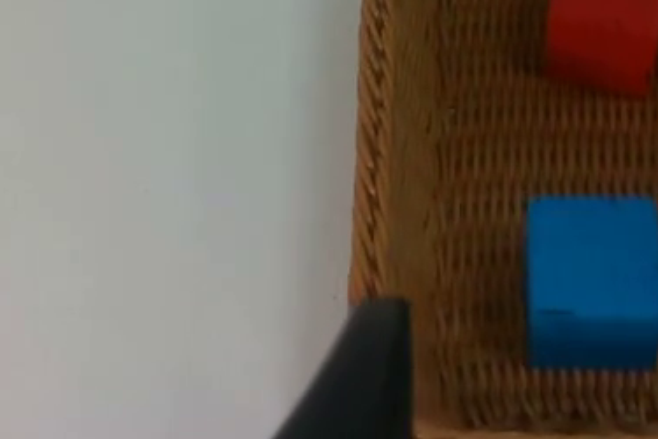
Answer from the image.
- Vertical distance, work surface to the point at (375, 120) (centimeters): 6
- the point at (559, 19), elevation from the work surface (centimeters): 6
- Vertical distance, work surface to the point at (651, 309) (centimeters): 6
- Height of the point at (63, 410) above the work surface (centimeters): 0
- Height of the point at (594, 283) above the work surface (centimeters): 6
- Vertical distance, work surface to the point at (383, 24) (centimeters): 6
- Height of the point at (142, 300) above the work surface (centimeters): 0
